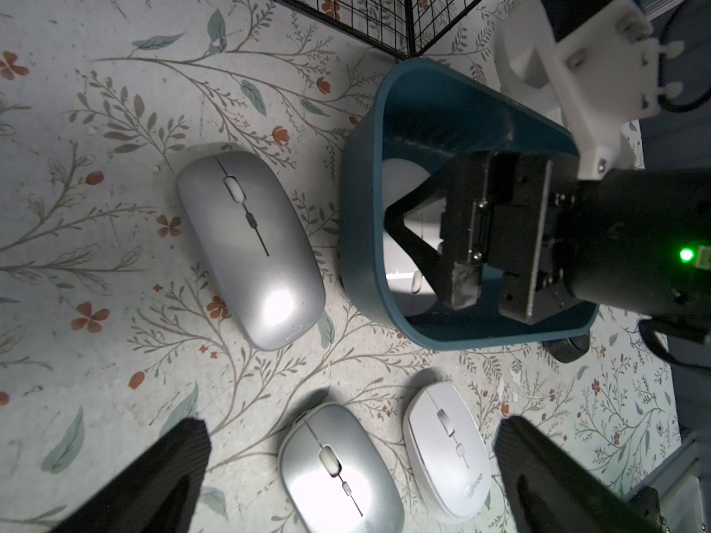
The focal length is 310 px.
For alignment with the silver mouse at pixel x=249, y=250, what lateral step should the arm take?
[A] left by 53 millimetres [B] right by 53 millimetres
A
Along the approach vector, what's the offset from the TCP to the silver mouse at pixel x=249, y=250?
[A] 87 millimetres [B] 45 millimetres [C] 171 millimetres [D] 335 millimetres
A
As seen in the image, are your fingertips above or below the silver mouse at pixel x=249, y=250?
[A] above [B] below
B
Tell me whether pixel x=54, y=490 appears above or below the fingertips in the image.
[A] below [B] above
A
